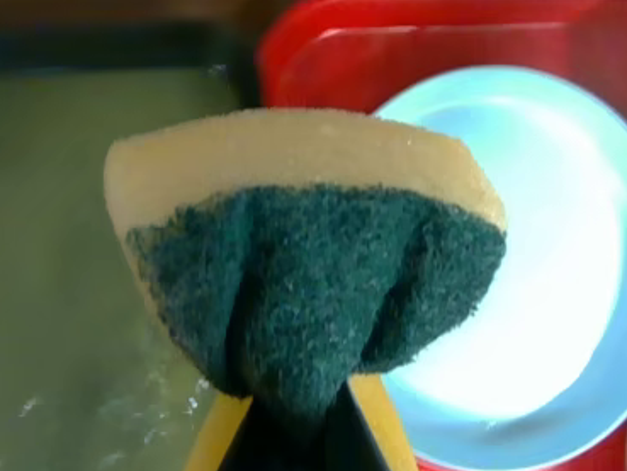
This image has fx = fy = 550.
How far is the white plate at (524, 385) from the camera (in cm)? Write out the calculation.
Physical size ~ 18.6 cm
Edges: (525, 70), (538, 466)
Apparent size = sqrt((538 - 525)**2 + (466 - 70)**2) = 396 px
Distance = focal length * physical size / apparent size = 550 * 18.6 / 396 = 25.8 cm
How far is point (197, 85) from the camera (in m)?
0.251
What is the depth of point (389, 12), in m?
0.263
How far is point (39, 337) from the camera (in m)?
0.236
